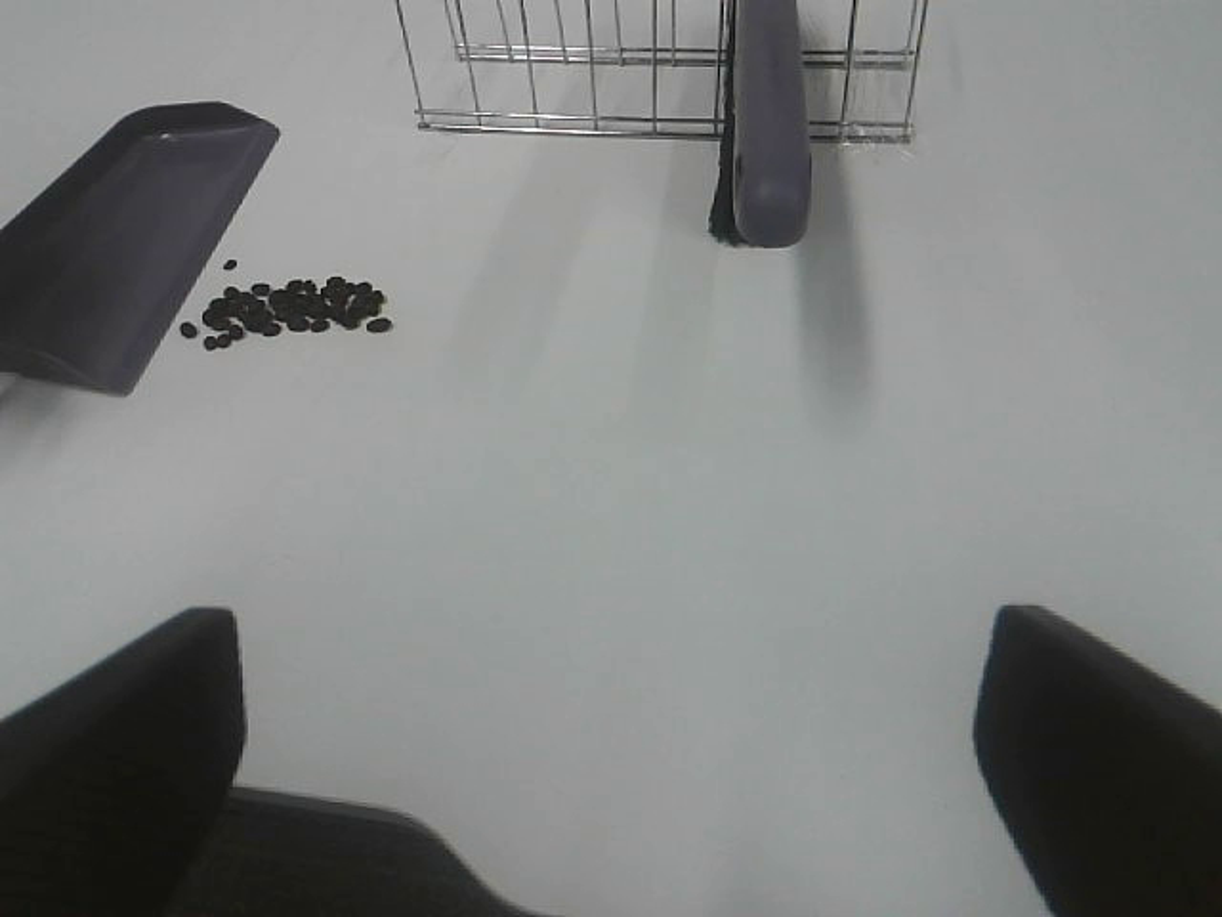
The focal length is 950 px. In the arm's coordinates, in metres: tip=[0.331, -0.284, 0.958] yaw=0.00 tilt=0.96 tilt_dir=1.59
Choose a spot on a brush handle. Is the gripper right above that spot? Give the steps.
Brush handle: at (770, 100)
Going straight down, the gripper lands: below the image
Gap right in the image: about 0.062 m
Gap up in the image: about 0.257 m
Image right, in the arm's axes = (cos(yaw), sin(yaw)) = (cos(0.00), sin(0.00)) = (1.000, 0.000)
Image up, in the arm's axes = (-sin(yaw), cos(yaw)) = (0.000, 1.000)
Move = gap right * image right + gap up * image up = 0.062 * (1.000, 0.000) + 0.257 * (0.000, 1.000) = (0.062, 0.257) m
Goal = tip + move = (0.331, -0.284) + (0.062, 0.257) = (0.393, -0.027) m
Distance to move = sqrt(0.062^2 + 0.257^2) = 0.264 m
Lined up (within 0.02 m)? 0.264 >= 0.02, so no
